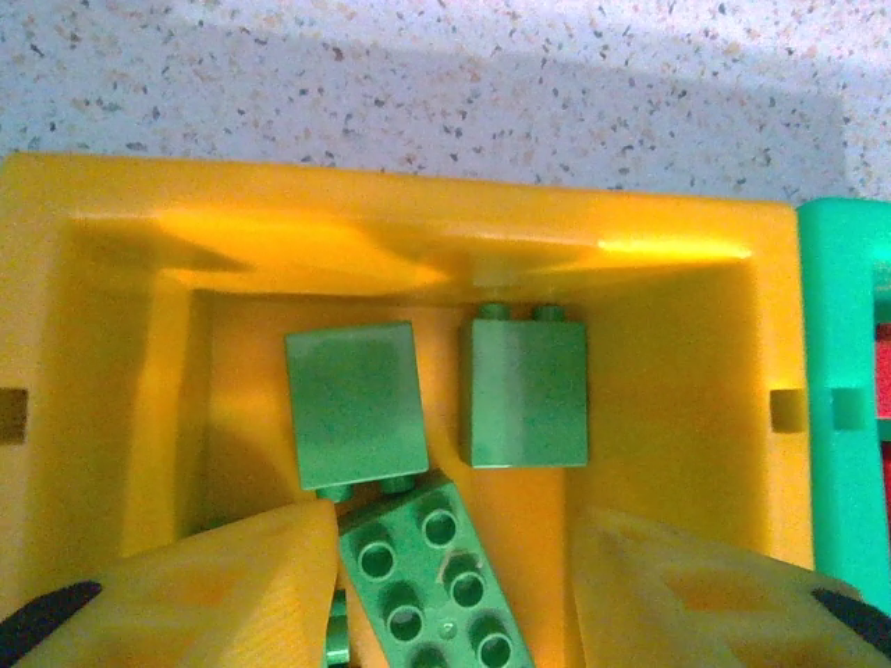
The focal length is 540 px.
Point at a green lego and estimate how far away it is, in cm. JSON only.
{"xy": [432, 578], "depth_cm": 12.8}
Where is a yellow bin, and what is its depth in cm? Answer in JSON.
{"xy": [125, 279], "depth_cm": 8.9}
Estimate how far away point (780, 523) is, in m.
0.085
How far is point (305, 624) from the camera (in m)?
0.075
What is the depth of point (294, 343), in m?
0.130
